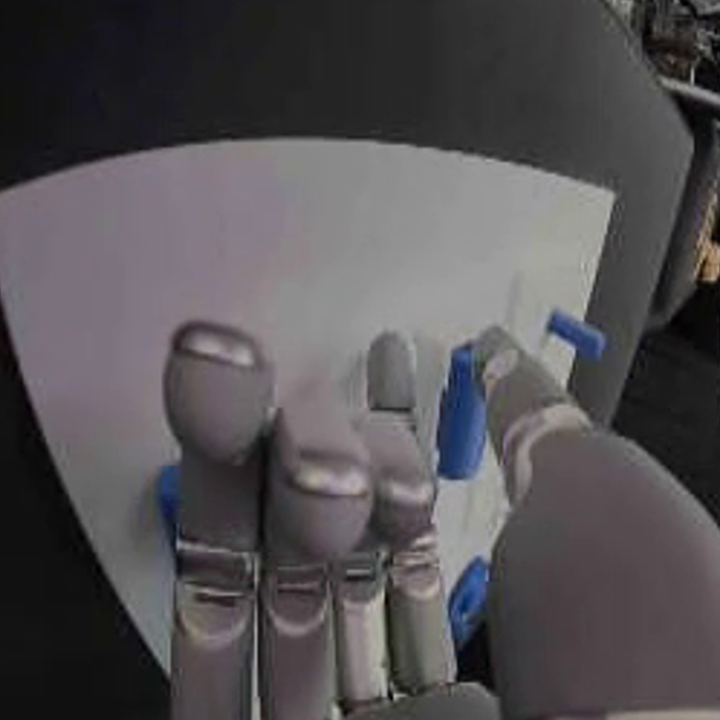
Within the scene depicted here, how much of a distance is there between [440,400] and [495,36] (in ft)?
0.447

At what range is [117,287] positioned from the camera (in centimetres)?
9.2

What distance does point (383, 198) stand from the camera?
138 mm

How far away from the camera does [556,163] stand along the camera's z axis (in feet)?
0.678

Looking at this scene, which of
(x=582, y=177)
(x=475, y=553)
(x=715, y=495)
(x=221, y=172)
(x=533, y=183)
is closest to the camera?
(x=221, y=172)

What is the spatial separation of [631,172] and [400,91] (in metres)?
0.293

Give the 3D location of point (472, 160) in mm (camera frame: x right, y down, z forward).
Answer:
(46, -71, 159)

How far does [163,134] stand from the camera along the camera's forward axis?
89mm

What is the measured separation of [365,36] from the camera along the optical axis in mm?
113

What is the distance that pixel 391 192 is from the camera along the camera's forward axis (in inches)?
5.48

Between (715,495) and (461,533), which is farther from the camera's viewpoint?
(715,495)

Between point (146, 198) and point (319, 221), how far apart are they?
53 mm

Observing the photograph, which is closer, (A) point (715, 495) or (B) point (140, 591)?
(B) point (140, 591)

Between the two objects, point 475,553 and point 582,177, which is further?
point 475,553

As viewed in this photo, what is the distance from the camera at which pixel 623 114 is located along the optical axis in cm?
24.2

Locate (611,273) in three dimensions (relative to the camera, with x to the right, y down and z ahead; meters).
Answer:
(0.253, -0.083, 0.344)

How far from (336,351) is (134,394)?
0.234 feet

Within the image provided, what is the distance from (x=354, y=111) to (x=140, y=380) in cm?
9.1

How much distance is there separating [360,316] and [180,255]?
0.068 m

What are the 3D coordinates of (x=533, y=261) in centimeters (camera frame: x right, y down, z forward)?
(10.1, -5.1, 21.7)

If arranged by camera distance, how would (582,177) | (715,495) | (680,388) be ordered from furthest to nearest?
1. (680,388)
2. (715,495)
3. (582,177)

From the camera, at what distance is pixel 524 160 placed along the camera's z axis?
0.186 m

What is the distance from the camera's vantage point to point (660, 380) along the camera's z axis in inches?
71.07
